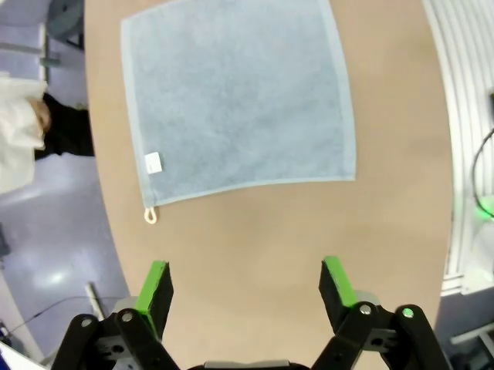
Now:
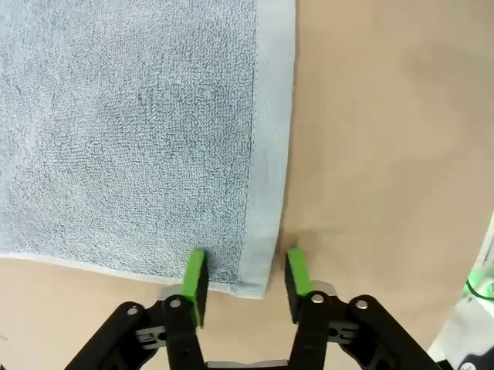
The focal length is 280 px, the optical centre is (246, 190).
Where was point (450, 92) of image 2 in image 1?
[407, 86]
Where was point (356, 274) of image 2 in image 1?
[391, 165]
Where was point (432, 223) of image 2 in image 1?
[417, 139]
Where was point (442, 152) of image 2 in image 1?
[410, 109]
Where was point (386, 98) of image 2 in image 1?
[382, 94]
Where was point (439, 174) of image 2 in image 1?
[412, 118]
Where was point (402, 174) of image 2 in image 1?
[396, 120]
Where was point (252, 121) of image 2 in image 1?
[340, 109]
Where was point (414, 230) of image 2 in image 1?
[409, 142]
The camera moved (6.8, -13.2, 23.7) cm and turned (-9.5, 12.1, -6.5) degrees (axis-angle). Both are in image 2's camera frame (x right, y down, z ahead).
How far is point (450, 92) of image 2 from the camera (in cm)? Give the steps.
Same point in image 1: (407, 86)
Lens distortion: too large to triangulate
Depth by eye ≈ 11.7 cm
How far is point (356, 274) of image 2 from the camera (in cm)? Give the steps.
Same point in image 1: (391, 165)
Lens distortion: too large to triangulate
Depth by eye ≈ 15.8 cm
